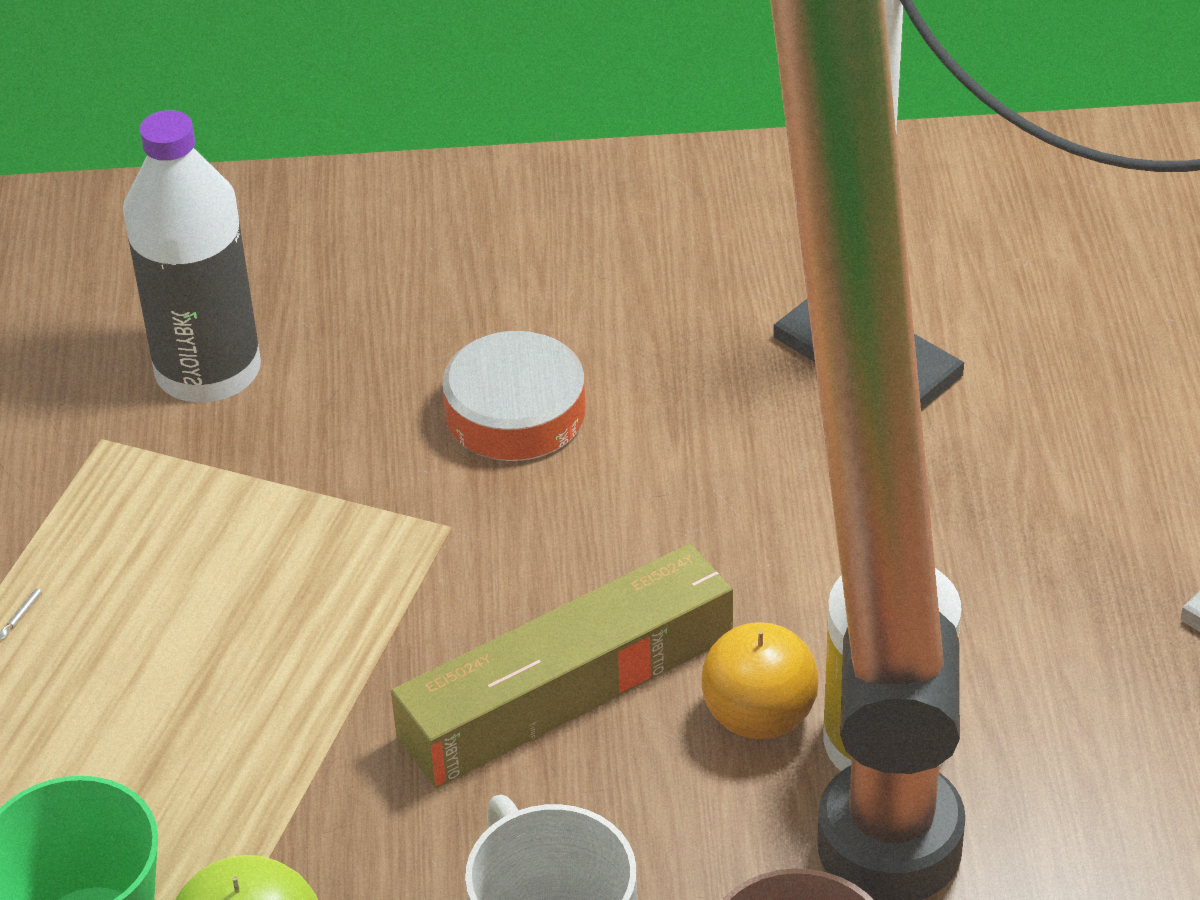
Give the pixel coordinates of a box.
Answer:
(561, 664)

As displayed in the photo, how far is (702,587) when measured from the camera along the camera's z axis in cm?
158.5

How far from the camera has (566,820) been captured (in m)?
1.412

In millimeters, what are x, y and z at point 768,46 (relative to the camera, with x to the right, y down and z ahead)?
(184, -440, 3133)

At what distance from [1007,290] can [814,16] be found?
73.1 cm

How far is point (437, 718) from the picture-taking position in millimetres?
1524

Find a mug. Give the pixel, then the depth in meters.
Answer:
(549, 856), 1.434 meters

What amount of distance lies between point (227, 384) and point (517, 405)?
0.188 m

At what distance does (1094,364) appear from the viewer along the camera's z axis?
1.762 m

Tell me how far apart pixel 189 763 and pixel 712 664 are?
289 mm

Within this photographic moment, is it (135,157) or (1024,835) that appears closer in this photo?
(1024,835)

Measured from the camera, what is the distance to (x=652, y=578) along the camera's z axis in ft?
5.220

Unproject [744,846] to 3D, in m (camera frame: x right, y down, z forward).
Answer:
(0.076, 0.208, 1.511)

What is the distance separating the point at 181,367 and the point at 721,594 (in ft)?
1.252

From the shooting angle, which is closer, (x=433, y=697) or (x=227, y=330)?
(x=433, y=697)

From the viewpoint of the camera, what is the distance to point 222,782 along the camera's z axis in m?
1.550

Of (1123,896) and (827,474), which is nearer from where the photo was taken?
(1123,896)

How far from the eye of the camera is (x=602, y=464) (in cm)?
171.4

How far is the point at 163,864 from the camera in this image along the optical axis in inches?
59.55
